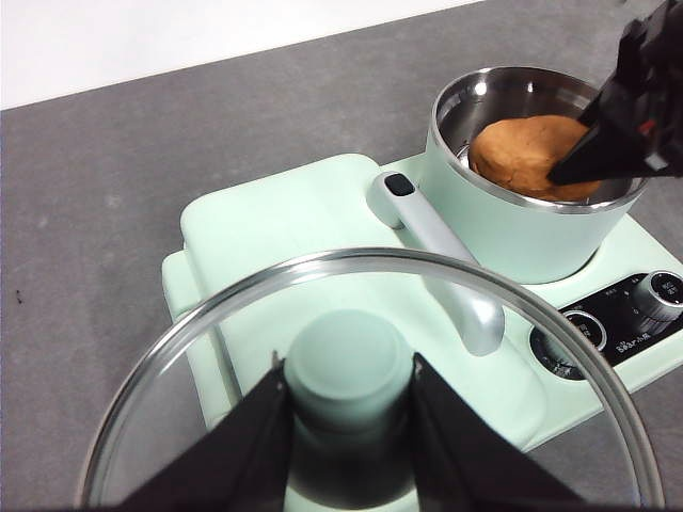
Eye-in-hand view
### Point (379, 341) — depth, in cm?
11 centimeters.

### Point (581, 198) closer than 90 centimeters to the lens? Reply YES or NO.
YES.

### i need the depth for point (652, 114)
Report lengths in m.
0.27 meters.

